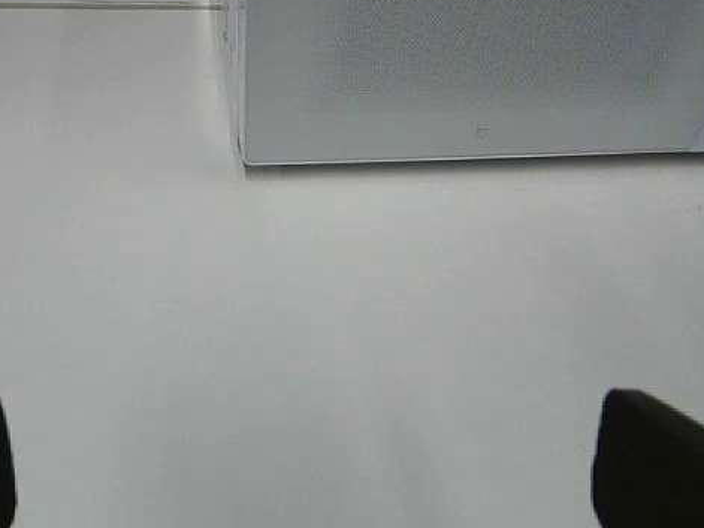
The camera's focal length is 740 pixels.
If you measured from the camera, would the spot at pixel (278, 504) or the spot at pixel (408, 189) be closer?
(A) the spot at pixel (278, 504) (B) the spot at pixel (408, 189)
(A) the spot at pixel (278, 504)
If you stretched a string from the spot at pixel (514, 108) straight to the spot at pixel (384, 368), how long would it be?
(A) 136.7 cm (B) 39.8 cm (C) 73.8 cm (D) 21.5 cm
(D) 21.5 cm
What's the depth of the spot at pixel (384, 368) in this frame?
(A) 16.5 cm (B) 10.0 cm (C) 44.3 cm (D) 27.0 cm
(C) 44.3 cm
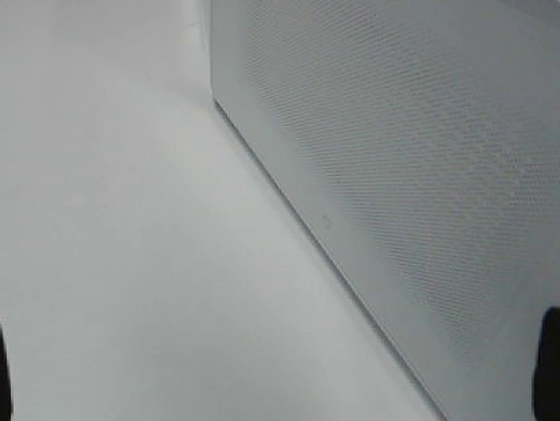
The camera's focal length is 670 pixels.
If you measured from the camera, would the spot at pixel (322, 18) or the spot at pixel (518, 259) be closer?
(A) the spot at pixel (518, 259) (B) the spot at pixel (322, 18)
(A) the spot at pixel (518, 259)
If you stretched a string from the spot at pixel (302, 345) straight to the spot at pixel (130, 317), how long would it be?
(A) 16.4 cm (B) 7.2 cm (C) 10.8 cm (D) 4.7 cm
(C) 10.8 cm
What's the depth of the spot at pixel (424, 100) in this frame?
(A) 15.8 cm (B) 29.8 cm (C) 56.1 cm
(B) 29.8 cm
